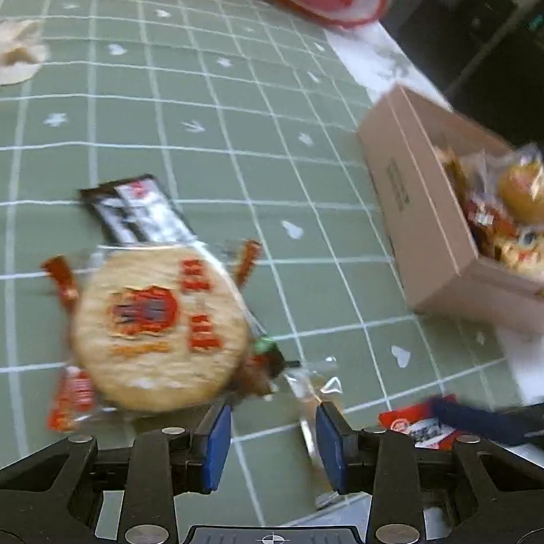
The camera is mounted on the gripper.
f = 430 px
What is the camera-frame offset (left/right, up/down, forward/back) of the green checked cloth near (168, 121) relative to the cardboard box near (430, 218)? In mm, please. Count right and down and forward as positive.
(-183, -71, 1)
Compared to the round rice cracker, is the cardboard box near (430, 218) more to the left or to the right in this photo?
right
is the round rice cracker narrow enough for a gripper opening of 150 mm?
yep
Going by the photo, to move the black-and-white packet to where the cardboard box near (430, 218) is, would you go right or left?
right
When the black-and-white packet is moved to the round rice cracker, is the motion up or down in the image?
down
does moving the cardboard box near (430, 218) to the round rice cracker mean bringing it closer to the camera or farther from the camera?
closer
